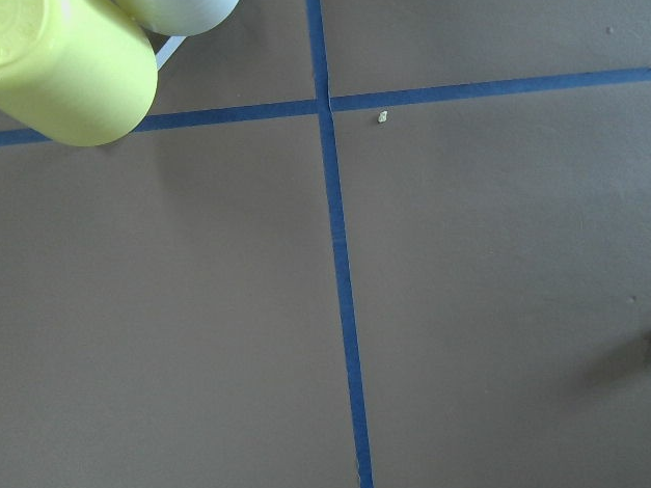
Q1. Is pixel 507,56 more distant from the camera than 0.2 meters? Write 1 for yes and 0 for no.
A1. 1

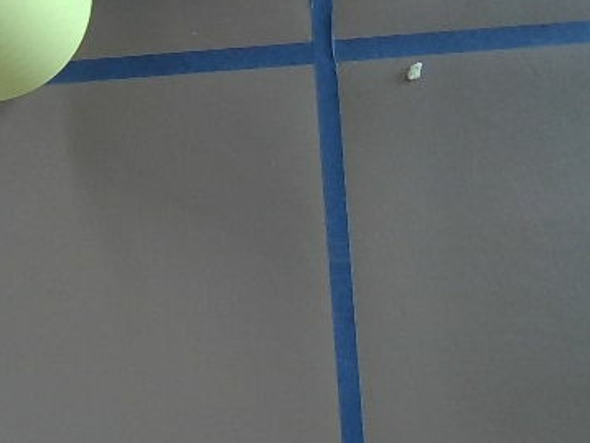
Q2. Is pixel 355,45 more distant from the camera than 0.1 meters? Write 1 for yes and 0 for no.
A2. 1

